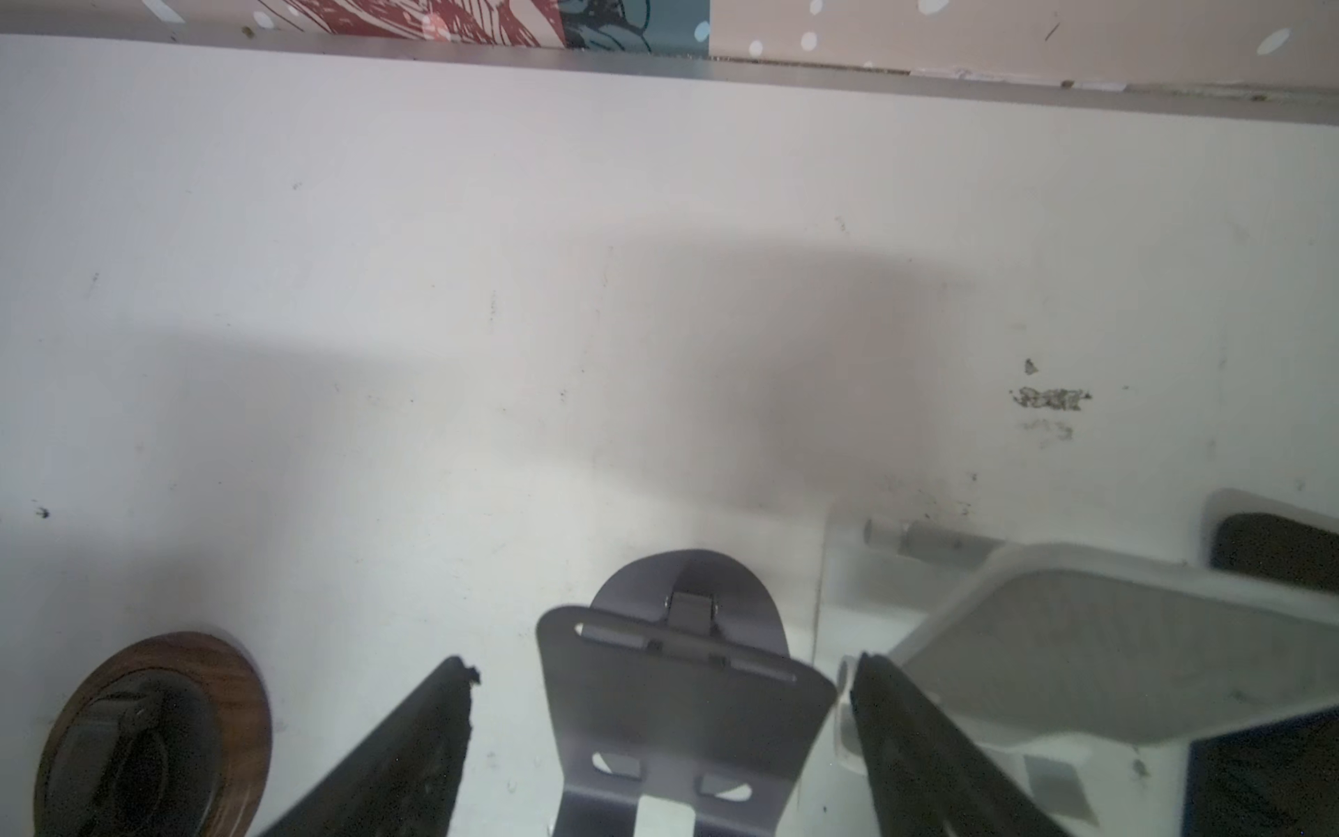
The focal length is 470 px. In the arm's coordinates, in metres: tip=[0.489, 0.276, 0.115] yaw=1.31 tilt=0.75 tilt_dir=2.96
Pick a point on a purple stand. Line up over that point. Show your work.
Purple stand: at (680, 718)
Going straight down, the gripper lands at: (668, 681)
Gap right in the picture ≈ 0.002 m
Gap up in the picture ≈ -0.009 m
Picture right, in the arm's axes = (cos(yaw), sin(yaw)) = (cos(1.31), sin(1.31)) = (0.258, 0.966)
Picture up, in the arm's axes = (-sin(yaw), cos(yaw)) = (-0.966, 0.258)
Move = gap right × picture right + gap up × picture up = 0.002 × (0.258, 0.966) + (-0.009) × (-0.966, 0.258) = (0.009, 0.000) m
Target = tip + move = (0.489, 0.276) + (0.009, 0.000) = (0.498, 0.276) m
Distance to move = √(0.009² + 0.000²) = 0.009 m
Lined up before the move (within 0.02 m)? 0.009 < 0.02, so yes
